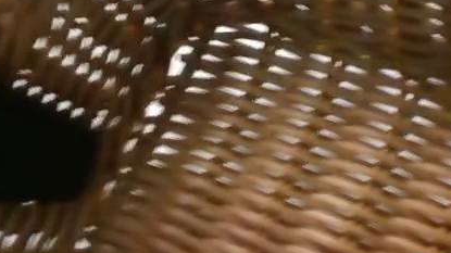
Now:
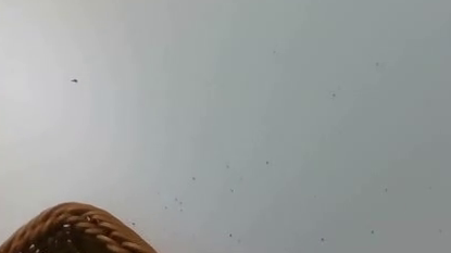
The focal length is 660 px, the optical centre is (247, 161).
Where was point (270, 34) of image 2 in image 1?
out of view
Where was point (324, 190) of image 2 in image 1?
out of view
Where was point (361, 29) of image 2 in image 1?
out of view
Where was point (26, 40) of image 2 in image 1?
out of view
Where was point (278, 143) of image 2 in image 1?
out of view
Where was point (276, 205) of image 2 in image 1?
out of view
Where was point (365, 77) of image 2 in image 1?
out of view
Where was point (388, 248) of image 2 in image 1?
out of view
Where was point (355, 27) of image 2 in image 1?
out of view
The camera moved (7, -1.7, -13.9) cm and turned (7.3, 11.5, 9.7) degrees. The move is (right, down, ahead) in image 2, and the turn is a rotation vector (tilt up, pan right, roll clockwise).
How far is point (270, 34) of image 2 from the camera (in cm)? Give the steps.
Same point in image 1: out of view, so can't triangulate
Depth by eye: about 49.1 cm
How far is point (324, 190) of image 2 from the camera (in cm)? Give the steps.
Same point in image 1: out of view, so can't triangulate
Depth by eye: about 43.0 cm
